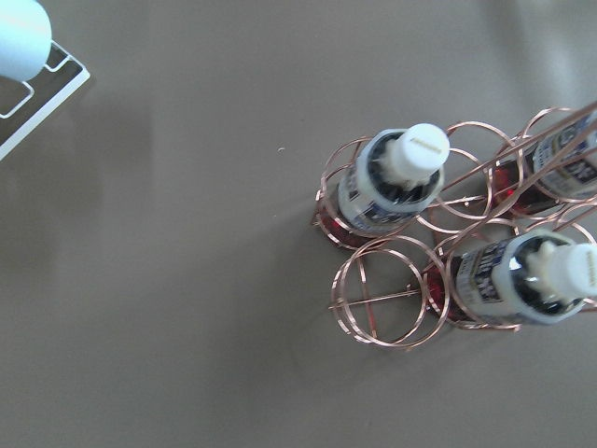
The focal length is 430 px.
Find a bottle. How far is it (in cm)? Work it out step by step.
Pixel: (534, 277)
Edge pixels: (523, 235), (525, 323)
Size in pixels = √((525 − 523)² + (323 − 235)²) = 88 px
True size ≈ 7.0 cm
Depth = focal length × true size ÷ size in pixels = 430 × 7.0 ÷ 88 = 34.2 cm
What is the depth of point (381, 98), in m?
0.504
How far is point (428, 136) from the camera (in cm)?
29.7
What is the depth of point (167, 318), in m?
0.440
